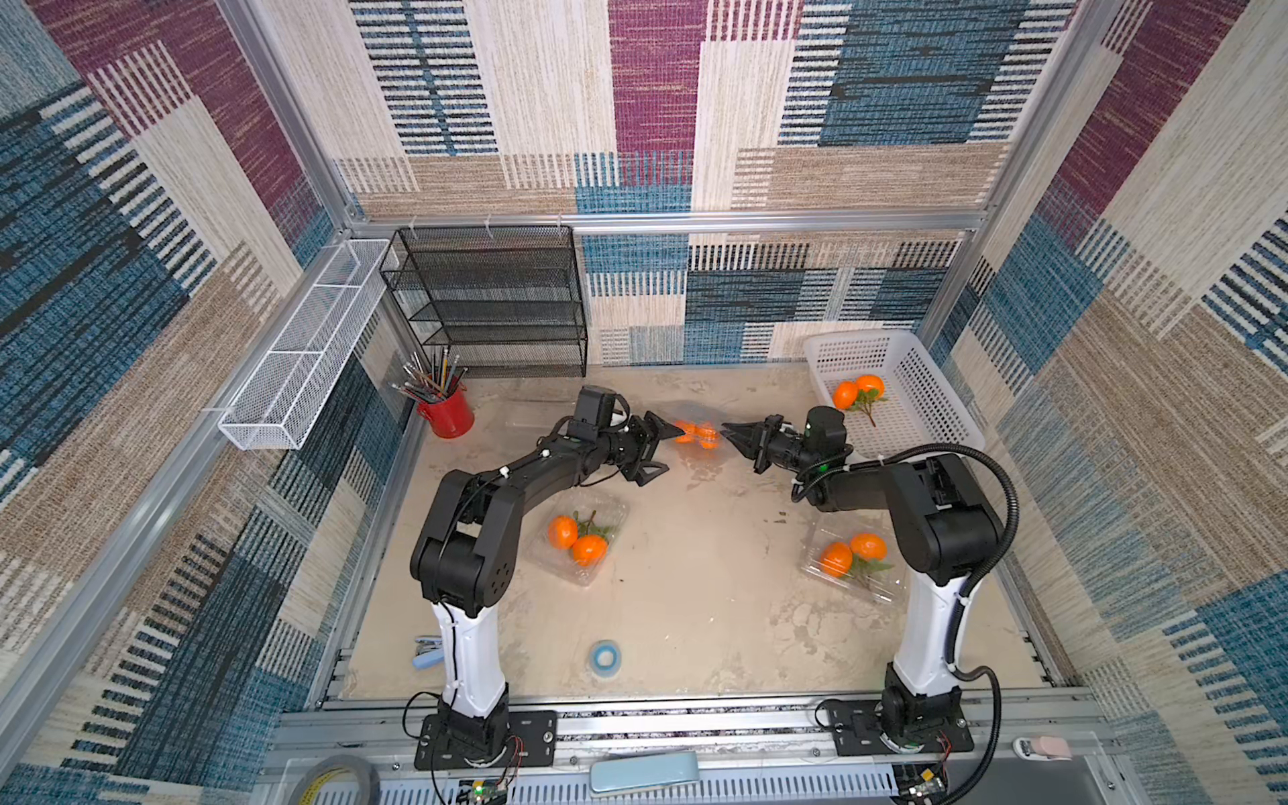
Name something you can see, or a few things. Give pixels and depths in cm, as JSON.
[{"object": "orange left container", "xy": [587, 550], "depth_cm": 88.0}, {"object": "orange left container", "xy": [563, 528], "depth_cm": 89.9}, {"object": "orange right container", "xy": [836, 559], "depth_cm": 86.2}]
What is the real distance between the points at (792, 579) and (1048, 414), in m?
0.507
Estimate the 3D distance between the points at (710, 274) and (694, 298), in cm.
7.1
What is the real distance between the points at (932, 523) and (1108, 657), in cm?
48.4
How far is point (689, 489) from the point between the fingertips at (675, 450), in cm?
12.0
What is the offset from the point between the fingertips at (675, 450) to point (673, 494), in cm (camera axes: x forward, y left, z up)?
7.9, 0.0, -9.2
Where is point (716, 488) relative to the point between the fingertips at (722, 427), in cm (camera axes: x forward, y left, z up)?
6.3, 0.3, -12.4
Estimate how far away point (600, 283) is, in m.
1.097
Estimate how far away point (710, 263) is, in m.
1.065
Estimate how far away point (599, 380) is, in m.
1.218
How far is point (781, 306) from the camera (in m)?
1.152
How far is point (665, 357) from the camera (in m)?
1.250
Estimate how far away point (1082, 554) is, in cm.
78.8
